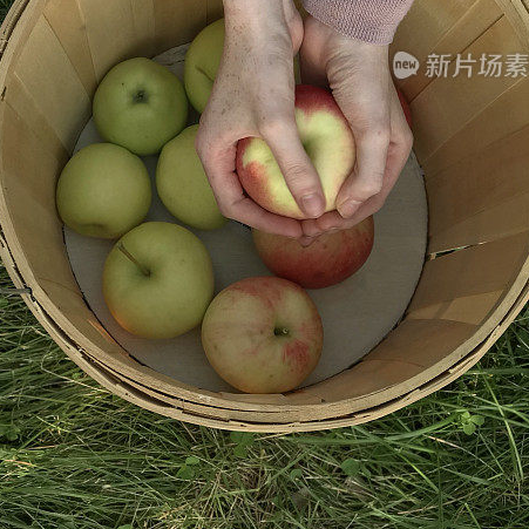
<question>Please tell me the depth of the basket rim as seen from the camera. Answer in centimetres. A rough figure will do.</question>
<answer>~78 centimetres</answer>
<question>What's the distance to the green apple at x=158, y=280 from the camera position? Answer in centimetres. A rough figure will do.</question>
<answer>~87 centimetres</answer>
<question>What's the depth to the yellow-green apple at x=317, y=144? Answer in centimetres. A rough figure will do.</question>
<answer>~85 centimetres</answer>
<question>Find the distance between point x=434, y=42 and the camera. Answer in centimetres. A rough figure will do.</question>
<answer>~95 centimetres</answer>
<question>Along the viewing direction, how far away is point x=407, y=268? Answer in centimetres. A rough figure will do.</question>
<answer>~95 centimetres</answer>
